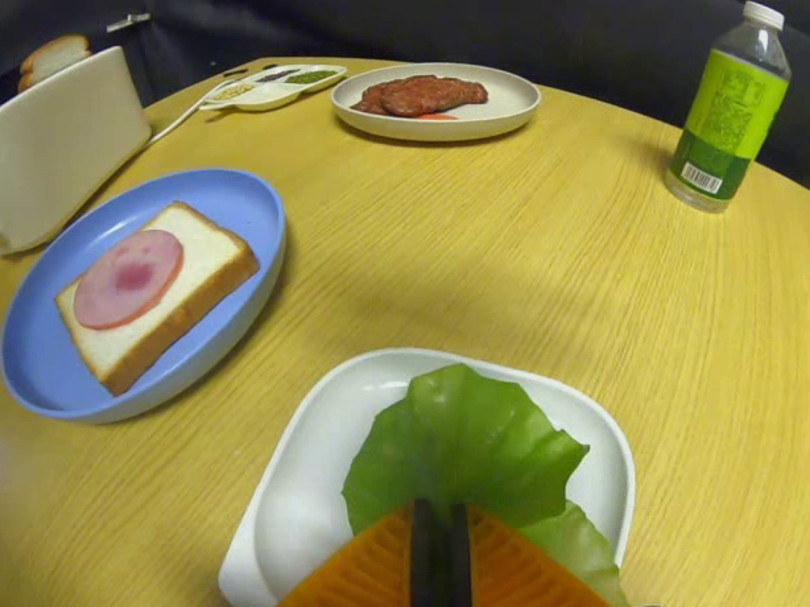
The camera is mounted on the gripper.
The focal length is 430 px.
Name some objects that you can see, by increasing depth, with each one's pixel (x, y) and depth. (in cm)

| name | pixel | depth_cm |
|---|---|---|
| green bottle | [746, 78] | 18.1 |
| pink ham slice | [128, 280] | 18.9 |
| bread slice | [215, 261] | 19.9 |
| cooked meat | [416, 95] | 32.8 |
| white plate | [513, 100] | 37.4 |
| white plate | [272, 95] | 38.5 |

